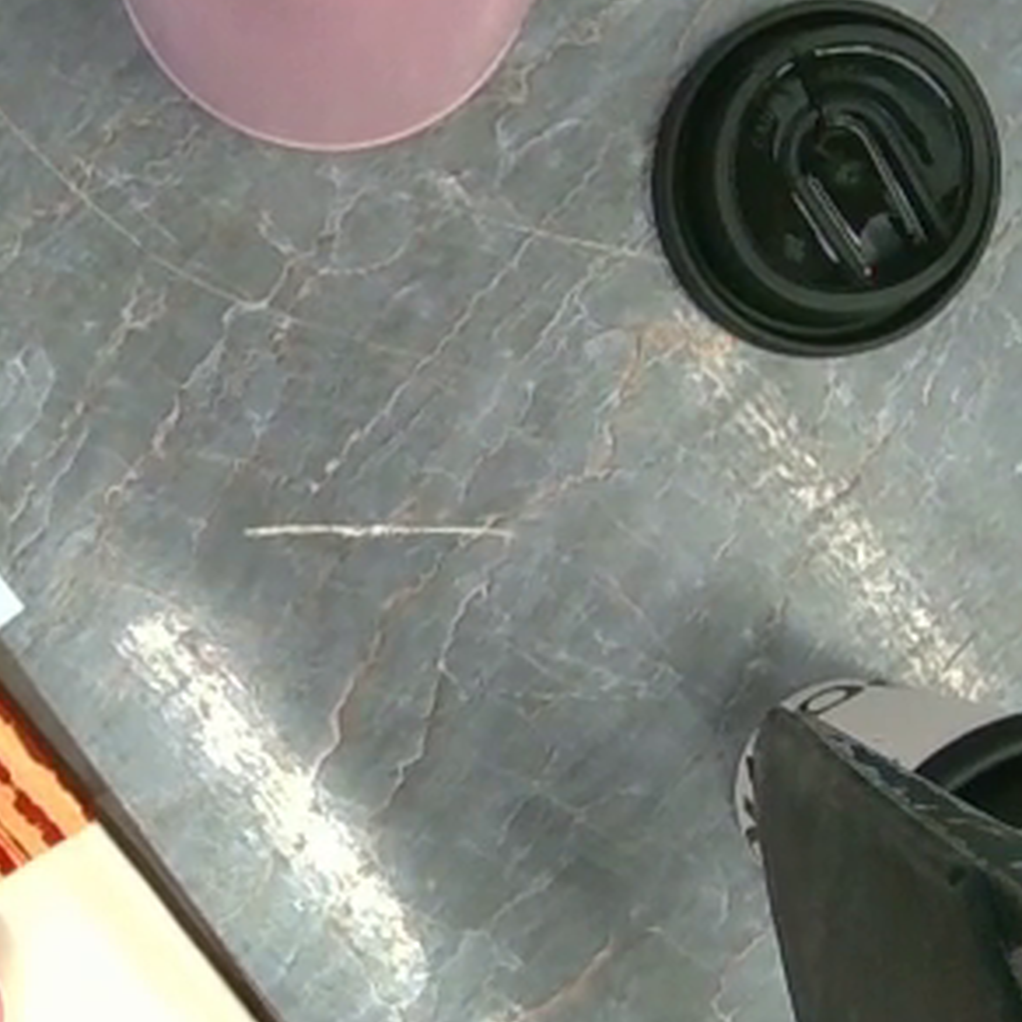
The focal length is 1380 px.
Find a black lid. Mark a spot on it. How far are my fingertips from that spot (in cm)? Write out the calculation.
Where the fingertips would meet: at (365, 736), depth ≈ 14.9 cm
Black lid: at (831, 138), depth ≈ 33.7 cm
Forward = object depth - fingertip depth = 33.7 - 14.9 = 18.8 cm
Right of the fingertips ≈ 11.3 cm
Down from the fingertips ≈ -12.4 cm
Straight-line distance = sqrt(forward^2 + right^2 + down^2) = sqrt(18.8^2 + 11.3^2 + (-12.4)^2) = 25.2 cm
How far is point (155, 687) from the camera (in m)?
0.360
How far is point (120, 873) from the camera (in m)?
0.357
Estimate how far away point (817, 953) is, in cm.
12.7
